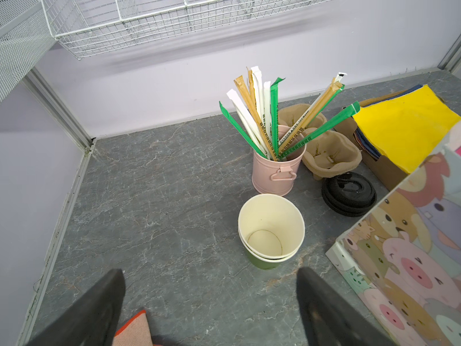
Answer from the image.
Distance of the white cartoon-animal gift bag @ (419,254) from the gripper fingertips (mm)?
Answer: The gap is 230 millimeters.
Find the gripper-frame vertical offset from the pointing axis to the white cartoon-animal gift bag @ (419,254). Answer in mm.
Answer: Move 65 millimeters down.
